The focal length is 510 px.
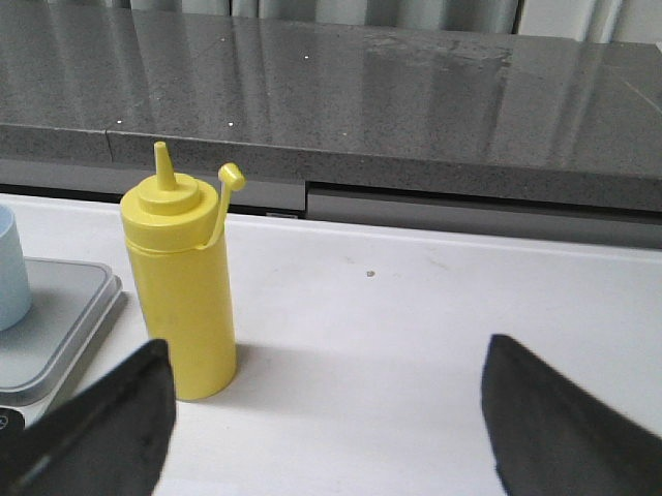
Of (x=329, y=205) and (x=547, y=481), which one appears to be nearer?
(x=547, y=481)

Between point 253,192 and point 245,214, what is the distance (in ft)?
0.11

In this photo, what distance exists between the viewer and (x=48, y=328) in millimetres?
400

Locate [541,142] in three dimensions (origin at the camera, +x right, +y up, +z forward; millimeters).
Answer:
(245, 108, 589)

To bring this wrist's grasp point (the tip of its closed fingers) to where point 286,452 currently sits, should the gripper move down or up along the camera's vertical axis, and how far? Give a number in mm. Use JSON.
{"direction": "down", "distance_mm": 120}

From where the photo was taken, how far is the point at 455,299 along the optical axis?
0.50 m

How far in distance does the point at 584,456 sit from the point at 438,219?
21.11 inches

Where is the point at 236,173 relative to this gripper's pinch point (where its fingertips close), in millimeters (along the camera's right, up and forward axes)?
(-48, 63, 134)

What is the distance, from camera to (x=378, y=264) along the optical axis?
544 mm

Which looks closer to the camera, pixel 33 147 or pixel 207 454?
pixel 207 454

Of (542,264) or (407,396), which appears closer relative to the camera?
(407,396)

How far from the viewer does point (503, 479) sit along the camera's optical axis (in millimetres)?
104

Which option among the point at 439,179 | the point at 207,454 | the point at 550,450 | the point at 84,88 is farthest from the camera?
the point at 84,88

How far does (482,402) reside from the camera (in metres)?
0.12

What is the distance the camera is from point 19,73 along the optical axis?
2.346 feet

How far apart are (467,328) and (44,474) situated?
0.44 metres

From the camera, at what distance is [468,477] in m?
0.35

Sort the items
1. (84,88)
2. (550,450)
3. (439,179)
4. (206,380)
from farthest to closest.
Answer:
1. (84,88)
2. (439,179)
3. (206,380)
4. (550,450)

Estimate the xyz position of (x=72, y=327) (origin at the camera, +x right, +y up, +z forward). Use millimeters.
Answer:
(-199, -71, 402)

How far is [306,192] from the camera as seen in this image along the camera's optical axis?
24.30 inches

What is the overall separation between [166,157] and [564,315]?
38.7cm

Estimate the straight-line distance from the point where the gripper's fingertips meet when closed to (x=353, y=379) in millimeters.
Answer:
310

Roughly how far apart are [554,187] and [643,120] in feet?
0.74

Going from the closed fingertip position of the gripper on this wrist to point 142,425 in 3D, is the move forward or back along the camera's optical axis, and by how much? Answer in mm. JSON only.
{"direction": "back", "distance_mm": 22}

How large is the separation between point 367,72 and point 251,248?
37.9 cm

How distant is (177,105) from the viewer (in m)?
0.64

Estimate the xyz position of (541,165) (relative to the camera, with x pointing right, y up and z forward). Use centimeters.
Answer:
(22.4, 7.4, 53.8)
